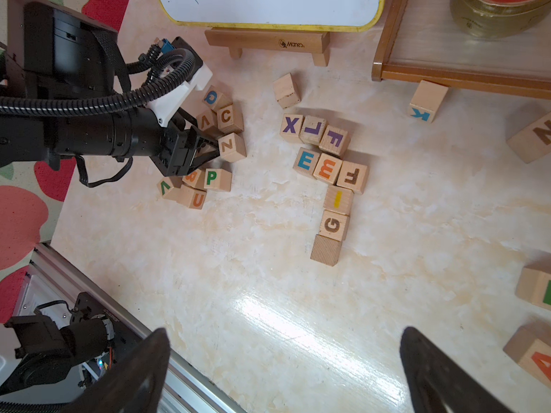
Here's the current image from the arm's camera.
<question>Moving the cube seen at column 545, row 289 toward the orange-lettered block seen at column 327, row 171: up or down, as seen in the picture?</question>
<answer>Up</answer>
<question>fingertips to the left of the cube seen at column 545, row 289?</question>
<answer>Yes</answer>
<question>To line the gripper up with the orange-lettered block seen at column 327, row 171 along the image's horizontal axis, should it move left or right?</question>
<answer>Right</answer>
